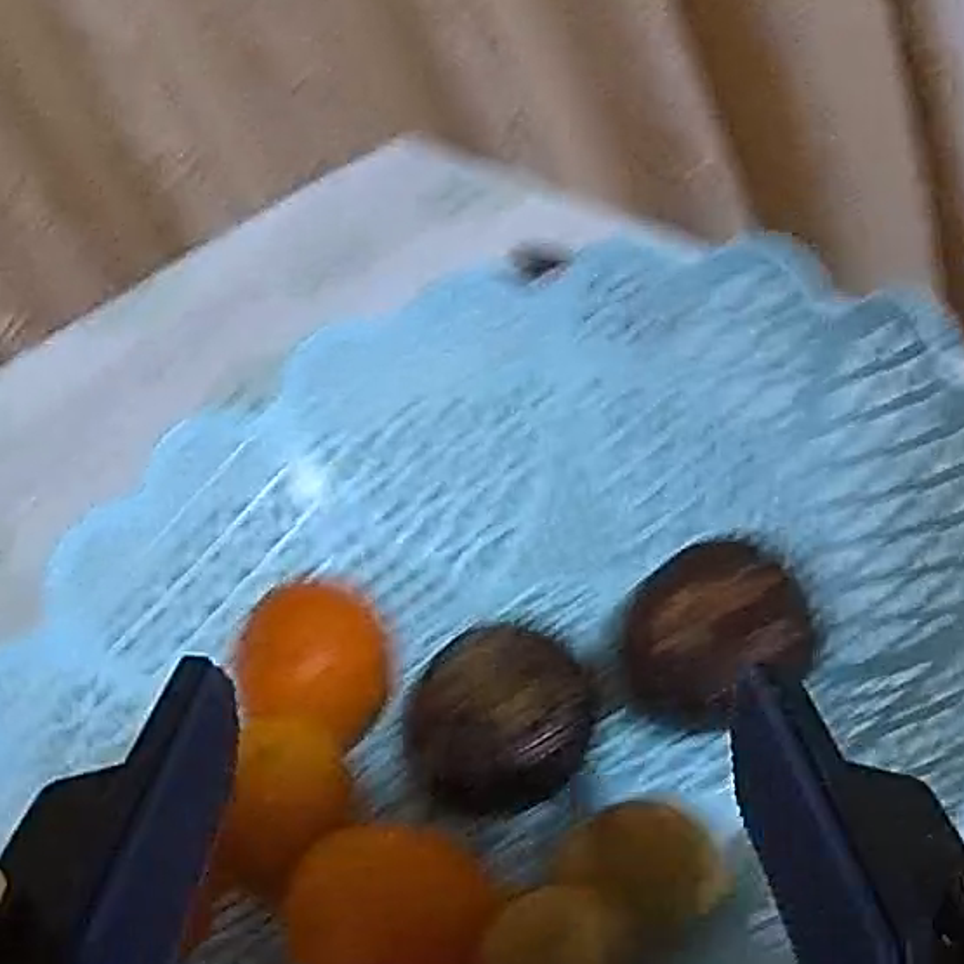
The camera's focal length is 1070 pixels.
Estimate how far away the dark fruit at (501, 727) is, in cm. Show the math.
Real span ≈ 3.7 cm
Edges: (501, 624), (501, 813)
Span in pixels = 813 − 624 = 189 px
Distance from the camera = focal length × real span / span in pixels = 1070 × 3.7 / 189 = 20.9 cm
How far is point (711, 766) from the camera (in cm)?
19.2
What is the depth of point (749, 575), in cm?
19.4
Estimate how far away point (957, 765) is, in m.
0.124
